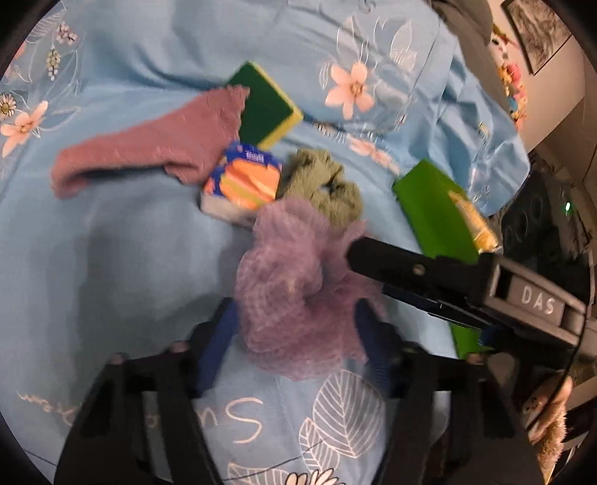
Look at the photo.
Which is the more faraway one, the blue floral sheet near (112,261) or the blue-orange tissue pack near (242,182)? the blue-orange tissue pack
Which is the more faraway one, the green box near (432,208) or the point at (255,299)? the green box near (432,208)
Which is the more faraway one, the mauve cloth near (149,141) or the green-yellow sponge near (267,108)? the green-yellow sponge
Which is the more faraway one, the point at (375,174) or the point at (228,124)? the point at (375,174)
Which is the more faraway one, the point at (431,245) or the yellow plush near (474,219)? the point at (431,245)
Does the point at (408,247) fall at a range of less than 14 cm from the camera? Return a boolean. false
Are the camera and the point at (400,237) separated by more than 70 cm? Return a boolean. false
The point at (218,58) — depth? 20.8 cm
